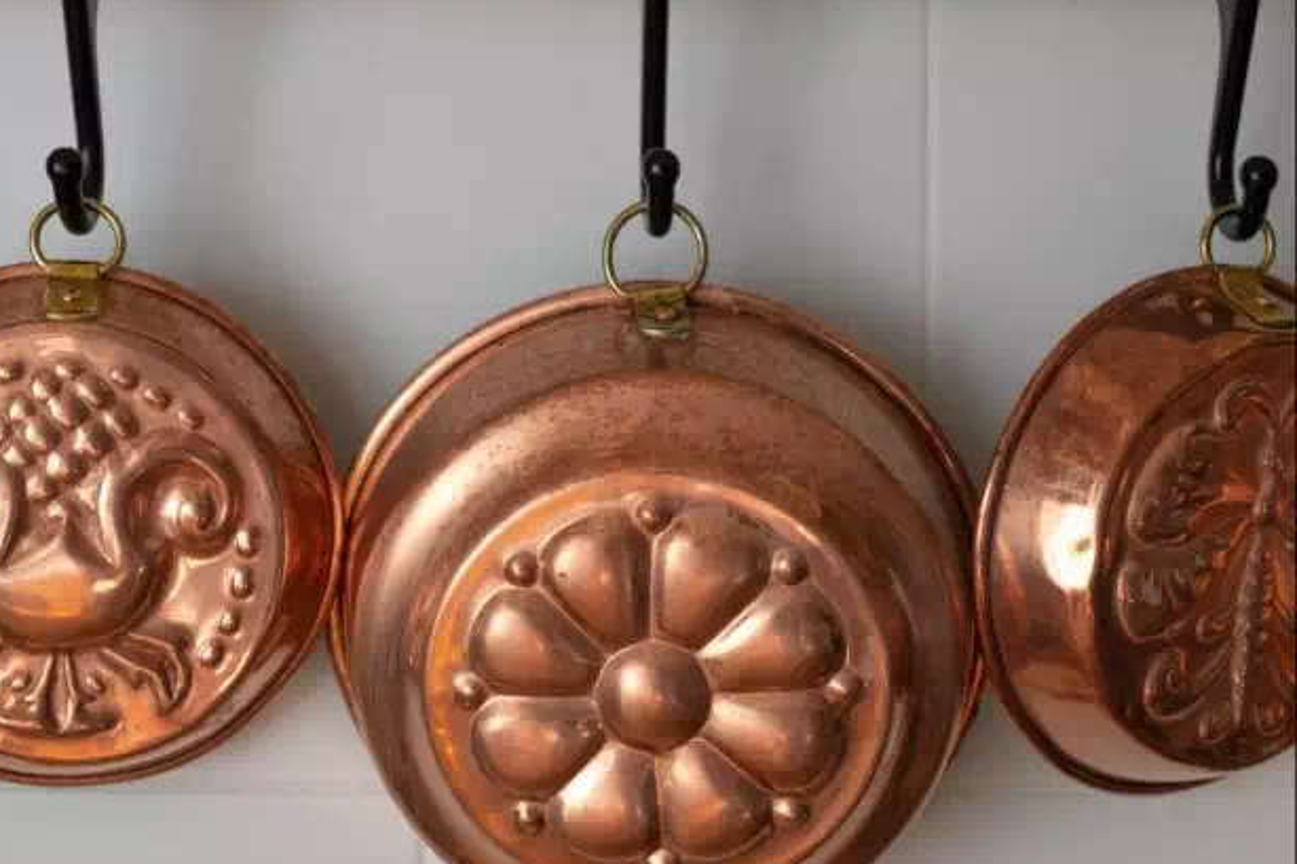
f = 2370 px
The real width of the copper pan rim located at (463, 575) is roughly 5.5 inches.
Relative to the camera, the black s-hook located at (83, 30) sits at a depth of 19.5 inches.
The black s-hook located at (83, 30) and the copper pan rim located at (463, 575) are 5.5 inches apart.
